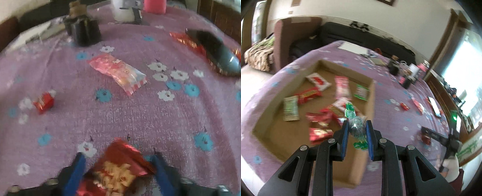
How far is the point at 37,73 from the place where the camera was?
0.761ft

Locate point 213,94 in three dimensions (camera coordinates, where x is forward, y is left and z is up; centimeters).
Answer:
(16.0, -13.0, 1.0)

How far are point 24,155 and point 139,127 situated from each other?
0.474 ft

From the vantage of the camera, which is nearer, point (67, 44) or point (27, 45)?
point (67, 44)

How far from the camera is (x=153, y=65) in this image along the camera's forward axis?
0.207m

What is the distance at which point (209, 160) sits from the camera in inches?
4.15

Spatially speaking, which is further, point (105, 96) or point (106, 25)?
point (106, 25)

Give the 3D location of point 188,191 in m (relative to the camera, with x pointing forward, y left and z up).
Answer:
(0.055, -0.039, -0.050)

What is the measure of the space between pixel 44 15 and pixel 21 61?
1.299 meters

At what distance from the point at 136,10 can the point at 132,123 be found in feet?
1.024

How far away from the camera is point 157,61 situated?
212 millimetres

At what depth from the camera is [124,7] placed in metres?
0.299

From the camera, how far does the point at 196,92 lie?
0.163 metres

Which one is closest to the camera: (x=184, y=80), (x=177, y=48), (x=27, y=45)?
(x=184, y=80)

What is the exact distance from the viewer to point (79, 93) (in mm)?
182

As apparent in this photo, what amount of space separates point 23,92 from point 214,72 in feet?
1.101

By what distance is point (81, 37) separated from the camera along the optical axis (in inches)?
9.87

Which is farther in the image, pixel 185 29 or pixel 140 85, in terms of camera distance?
pixel 185 29

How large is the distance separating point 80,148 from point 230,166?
16.4cm

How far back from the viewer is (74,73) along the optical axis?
21.4 centimetres

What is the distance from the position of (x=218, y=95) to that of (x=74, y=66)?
232 mm

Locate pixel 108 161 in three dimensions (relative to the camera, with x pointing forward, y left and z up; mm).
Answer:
(102, 10, -51)

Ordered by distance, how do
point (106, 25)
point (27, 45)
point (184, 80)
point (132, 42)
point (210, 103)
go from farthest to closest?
point (27, 45), point (106, 25), point (132, 42), point (184, 80), point (210, 103)
